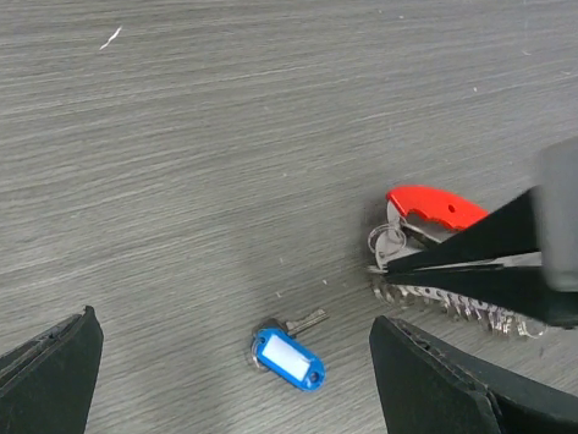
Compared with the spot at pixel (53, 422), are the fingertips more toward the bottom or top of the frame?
top
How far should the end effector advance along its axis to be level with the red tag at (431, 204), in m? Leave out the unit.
0.17
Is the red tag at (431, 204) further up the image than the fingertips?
yes
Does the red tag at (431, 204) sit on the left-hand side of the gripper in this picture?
no
